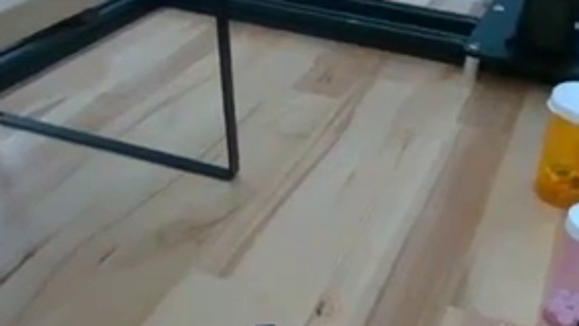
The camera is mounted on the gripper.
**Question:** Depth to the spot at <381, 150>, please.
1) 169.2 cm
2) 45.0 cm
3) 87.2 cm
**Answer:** 2

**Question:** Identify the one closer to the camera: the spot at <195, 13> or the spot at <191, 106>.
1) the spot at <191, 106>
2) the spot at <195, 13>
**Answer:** 1

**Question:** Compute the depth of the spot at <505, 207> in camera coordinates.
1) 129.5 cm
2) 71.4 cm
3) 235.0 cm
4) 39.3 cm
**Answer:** 4

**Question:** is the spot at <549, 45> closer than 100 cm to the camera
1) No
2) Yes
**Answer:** 2

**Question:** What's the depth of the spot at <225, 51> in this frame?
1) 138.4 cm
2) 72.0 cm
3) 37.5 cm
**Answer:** 3

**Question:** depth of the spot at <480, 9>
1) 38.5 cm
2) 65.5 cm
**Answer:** 2

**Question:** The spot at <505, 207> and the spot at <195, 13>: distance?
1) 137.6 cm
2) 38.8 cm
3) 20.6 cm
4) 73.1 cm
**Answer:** 2

